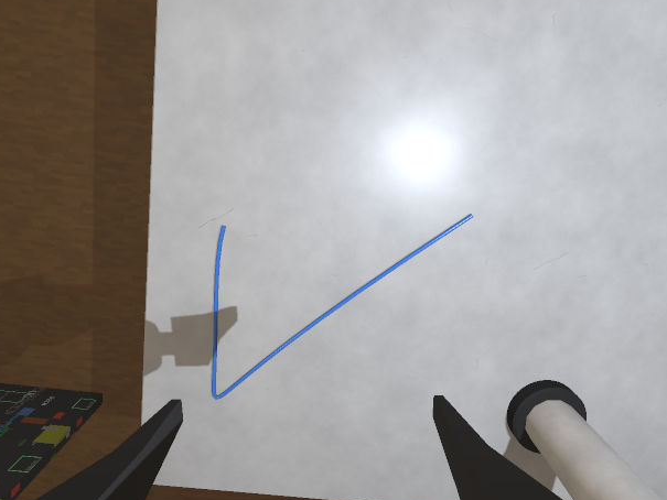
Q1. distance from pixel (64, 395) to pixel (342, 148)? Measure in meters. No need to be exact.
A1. Close to 1.5 m.

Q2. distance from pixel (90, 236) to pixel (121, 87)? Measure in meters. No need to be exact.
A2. Close to 0.5 m.

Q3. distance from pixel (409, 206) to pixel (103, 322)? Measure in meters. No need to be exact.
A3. Close to 1.4 m.

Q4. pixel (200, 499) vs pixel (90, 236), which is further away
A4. Pixel (90, 236) is further.

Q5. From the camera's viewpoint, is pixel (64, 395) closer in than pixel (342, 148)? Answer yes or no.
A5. no

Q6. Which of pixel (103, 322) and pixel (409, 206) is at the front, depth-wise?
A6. Pixel (409, 206), by the look of it.

